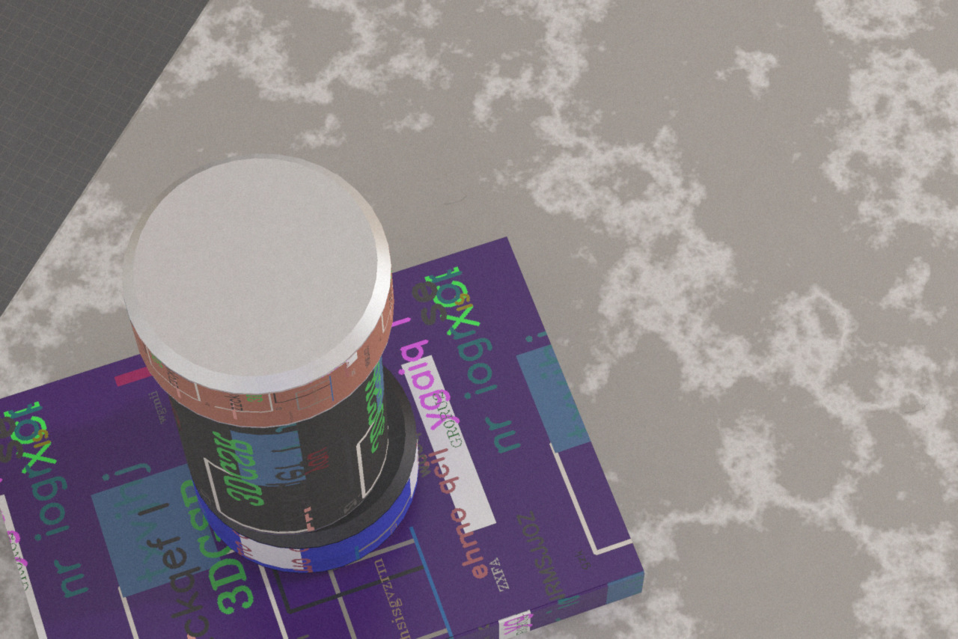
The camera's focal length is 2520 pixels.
need distance the can at (259, 289) to the point at (392, 584) Answer: 18.7 cm
Which is at less depth: the point at (611, 541) or the can at (259, 289)? Answer: the can at (259, 289)
I'm trying to figure out if the point at (167, 22) or the point at (371, 456) is closer to the camera. Which? Answer: the point at (371, 456)
Tell me how far into the scene the point at (578, 240) sits, measured from the camera. Answer: 102.4 cm
How much distance separates the camera from the point at (257, 543)? Answer: 91.4 cm
what is distance between the point at (257, 543) and the point at (371, 456) Answer: 6.0 cm
